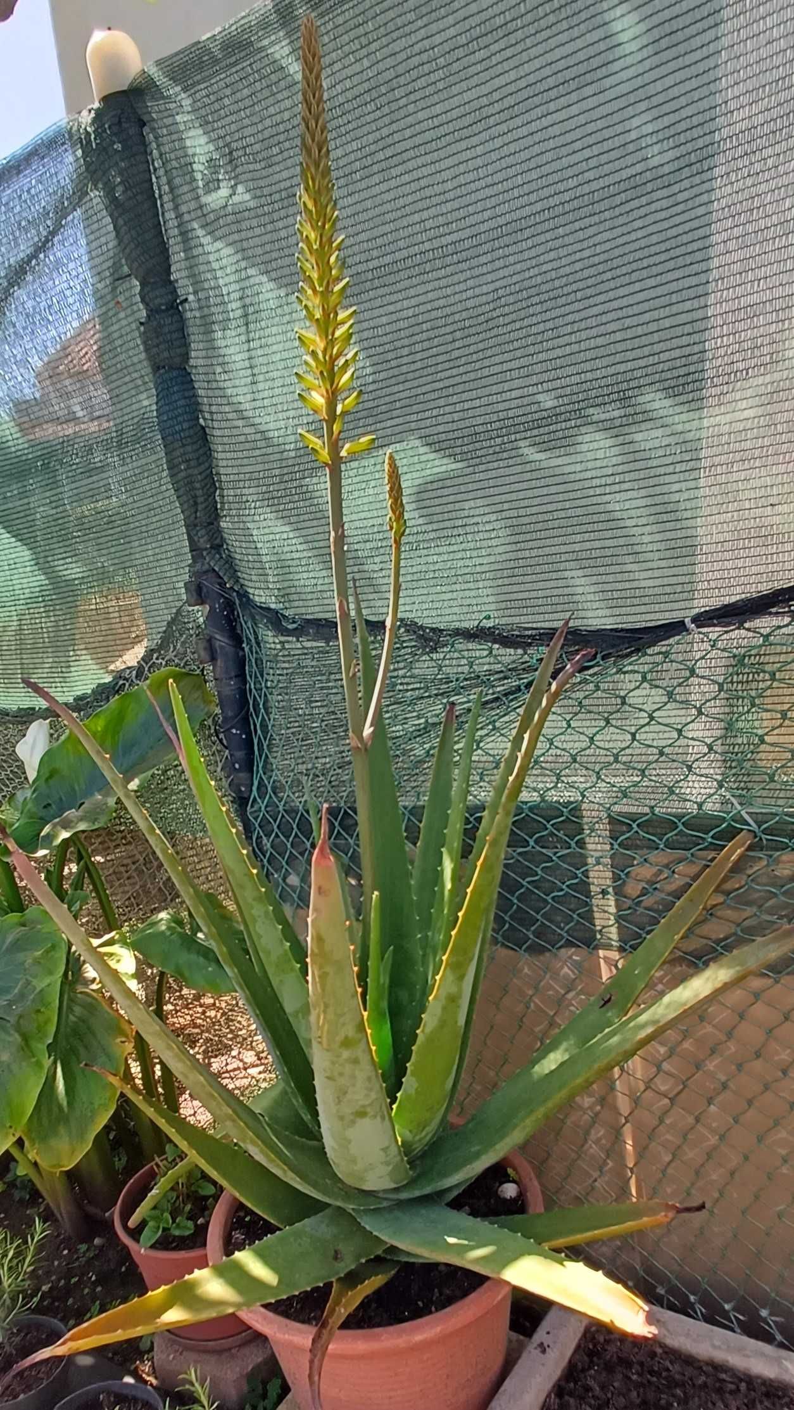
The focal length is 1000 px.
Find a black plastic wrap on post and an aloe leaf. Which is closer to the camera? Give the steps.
Black plastic wrap on post: at (176, 408), depth ~ 131.0 cm
Aloe leaf: at (462, 963), depth ~ 83.6 cm
Depths: 83.6 < 131.0
Closer to the camera: aloe leaf
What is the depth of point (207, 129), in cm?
119.1
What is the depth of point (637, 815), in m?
1.11
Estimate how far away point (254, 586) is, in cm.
134.5
